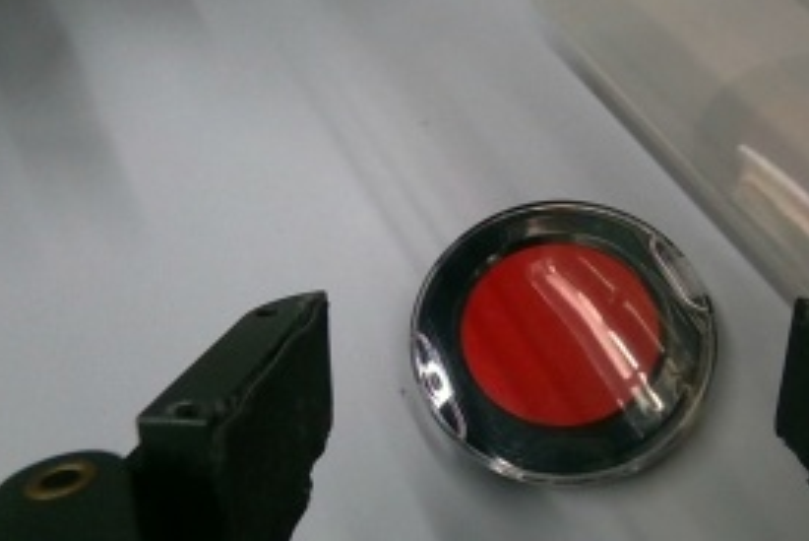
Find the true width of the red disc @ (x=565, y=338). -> 4.0 centimeters.
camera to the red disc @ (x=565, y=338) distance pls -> 13.1 centimeters.
